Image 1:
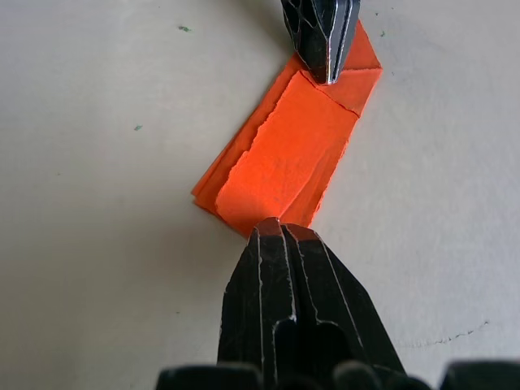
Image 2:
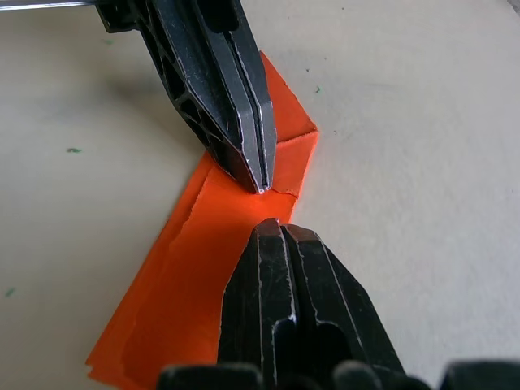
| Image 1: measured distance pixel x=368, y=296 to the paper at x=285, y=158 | 3 inches |
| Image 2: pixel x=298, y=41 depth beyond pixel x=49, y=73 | 2 inches |
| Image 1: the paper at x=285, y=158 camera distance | 5 inches |
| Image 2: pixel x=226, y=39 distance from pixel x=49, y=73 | 3 inches |
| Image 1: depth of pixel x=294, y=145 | 5 inches |
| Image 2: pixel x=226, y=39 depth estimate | 4 inches |
